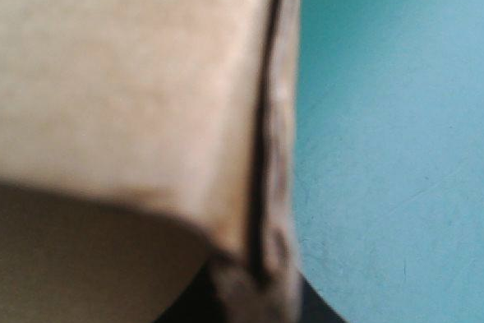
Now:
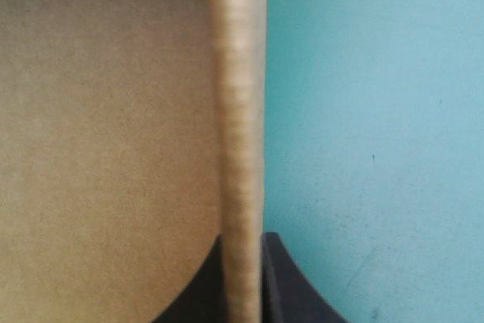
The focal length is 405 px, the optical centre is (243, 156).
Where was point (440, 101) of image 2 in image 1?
out of view
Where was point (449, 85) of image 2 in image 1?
out of view
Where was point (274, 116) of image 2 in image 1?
[443, 16]
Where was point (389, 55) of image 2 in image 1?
out of view
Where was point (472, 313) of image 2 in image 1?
out of view
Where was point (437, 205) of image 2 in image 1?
out of view
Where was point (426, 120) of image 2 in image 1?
out of view
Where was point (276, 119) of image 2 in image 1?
[446, 21]
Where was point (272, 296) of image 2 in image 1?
on the gripper
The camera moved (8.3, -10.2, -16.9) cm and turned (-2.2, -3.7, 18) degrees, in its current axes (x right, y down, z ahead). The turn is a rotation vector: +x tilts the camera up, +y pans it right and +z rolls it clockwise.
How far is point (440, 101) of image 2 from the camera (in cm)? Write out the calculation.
Same point in image 1: out of view, so can't triangulate
Depth by eye ≈ 40.2 cm
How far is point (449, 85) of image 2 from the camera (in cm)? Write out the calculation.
Same point in image 1: out of view, so can't triangulate
Depth by eye ≈ 40.6 cm
